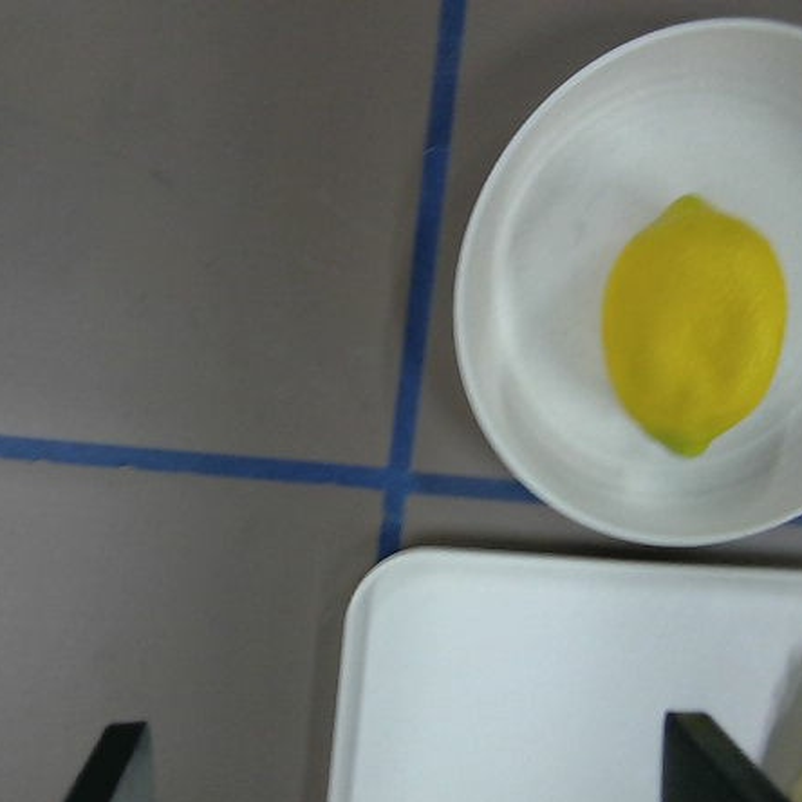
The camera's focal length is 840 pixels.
Side of the bowl near (755, 116) with respect to the end effector: left or right?
Answer:
Right.
Robot, how far forward along the tool axis is the bowl near (755, 116) from your fingertips?
Answer:
About 18.1 centimetres.
Looking through the wrist camera, do I go up or down to face the bowl near (755, 116) head-on?
Answer:
Up.
